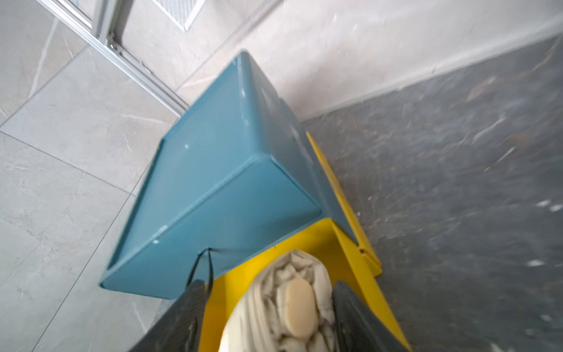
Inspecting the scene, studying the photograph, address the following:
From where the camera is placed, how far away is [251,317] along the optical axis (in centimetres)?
7.7

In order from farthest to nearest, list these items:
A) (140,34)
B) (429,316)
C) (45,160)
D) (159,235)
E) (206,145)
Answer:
(140,34)
(45,160)
(429,316)
(206,145)
(159,235)

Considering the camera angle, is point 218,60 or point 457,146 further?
point 218,60

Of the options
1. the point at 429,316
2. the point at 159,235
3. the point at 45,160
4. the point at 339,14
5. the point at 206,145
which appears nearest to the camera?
the point at 159,235

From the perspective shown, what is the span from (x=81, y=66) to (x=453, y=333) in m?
0.793

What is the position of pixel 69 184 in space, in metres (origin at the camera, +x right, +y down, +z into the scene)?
(-0.457, 0.018, 0.447)

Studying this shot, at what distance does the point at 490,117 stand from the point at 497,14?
14.3 cm

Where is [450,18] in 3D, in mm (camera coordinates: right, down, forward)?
(257, -211, 282)

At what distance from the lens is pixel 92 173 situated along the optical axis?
0.476 meters

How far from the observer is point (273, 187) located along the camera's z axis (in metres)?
0.116

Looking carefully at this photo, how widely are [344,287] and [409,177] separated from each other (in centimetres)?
24.3

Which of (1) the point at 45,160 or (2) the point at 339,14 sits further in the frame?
(1) the point at 45,160

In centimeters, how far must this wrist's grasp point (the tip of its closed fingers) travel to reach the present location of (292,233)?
5.7

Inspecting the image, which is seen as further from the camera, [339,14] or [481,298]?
[339,14]

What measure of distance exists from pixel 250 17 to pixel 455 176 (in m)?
0.400

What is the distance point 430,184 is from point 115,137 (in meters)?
0.671

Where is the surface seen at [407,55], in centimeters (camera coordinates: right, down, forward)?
(23.3, -19.3, 33.7)

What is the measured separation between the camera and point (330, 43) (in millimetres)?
360

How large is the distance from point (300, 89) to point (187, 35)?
0.276m

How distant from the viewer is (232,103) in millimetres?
168

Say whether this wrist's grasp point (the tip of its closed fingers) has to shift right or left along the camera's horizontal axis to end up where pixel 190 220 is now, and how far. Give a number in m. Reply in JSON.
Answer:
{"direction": "left", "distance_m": 0.056}

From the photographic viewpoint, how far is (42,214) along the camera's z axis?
0.415m

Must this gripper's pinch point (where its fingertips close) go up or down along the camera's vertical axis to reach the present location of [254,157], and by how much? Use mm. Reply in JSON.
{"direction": "up", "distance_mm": 60}

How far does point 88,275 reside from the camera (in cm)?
45.7

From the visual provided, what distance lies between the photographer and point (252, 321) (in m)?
0.076

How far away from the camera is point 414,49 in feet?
1.071

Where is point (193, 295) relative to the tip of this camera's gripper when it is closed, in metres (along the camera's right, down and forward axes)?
(-0.035, -0.008, -0.018)
